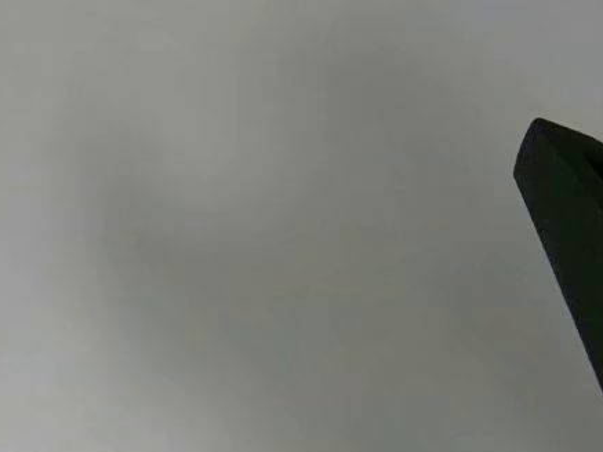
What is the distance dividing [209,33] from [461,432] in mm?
141

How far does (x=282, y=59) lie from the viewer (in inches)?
11.22

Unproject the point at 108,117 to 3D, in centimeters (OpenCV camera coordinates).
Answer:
(-6.0, -3.4, 27.3)

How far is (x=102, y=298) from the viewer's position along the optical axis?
265 mm

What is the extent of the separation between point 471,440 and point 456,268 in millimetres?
50

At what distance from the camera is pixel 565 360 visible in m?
0.28

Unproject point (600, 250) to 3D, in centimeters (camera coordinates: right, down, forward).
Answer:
(3.4, 0.3, 11.4)

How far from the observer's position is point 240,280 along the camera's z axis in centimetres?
27.3

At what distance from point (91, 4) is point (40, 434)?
134mm

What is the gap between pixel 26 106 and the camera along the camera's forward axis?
269 mm

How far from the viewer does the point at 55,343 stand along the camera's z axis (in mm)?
261

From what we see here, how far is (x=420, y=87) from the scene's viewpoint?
0.29 metres

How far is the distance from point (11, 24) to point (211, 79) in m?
0.07

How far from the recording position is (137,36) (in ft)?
0.91

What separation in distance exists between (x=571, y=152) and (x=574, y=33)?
0.628 ft

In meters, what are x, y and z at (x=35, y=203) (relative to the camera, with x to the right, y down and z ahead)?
(-0.081, -0.007, 0.266)

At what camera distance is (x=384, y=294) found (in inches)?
10.99

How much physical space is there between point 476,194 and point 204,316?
90mm
